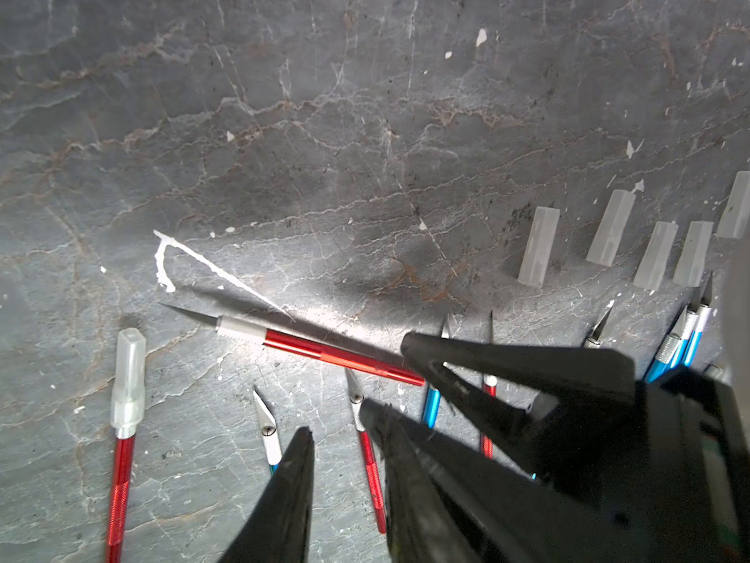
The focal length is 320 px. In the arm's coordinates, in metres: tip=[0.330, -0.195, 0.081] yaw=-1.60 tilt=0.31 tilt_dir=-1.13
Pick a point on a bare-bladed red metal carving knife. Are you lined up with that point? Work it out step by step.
Bare-bladed red metal carving knife: pixel (319, 349)
Going straight down, the gripper lands at: (311, 333)
Error right in the picture ≈ 0.003 m
Error up in the picture ≈ -0.008 m
Picture right, in the arm's axes = (cos(yaw), sin(yaw)) = (cos(-1.60), sin(-1.60)) = (-0.029, -1.000)
Picture up, in the arm's axes = (-sin(yaw), cos(yaw)) = (1.000, -0.029)
Move = error right × picture right + error up × picture up = 0.003 × (-0.029, -1.000) + (-0.008) × (1.000, -0.029) = (-0.008, -0.003) m
Target = tip + move = (0.330, -0.195) + (-0.008, -0.003) = (0.322, -0.198) m
Length of the move = √((-0.008)² + (-0.003)²) = 0.009 m
Lined up (within 0.02 m)? 0.009 < 0.02, so yes
